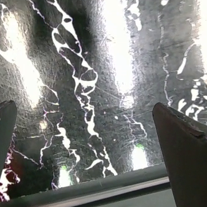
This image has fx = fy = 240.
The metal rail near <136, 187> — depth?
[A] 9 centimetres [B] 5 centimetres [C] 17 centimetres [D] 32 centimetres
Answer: D
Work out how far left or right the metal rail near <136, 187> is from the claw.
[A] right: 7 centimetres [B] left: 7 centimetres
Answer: A
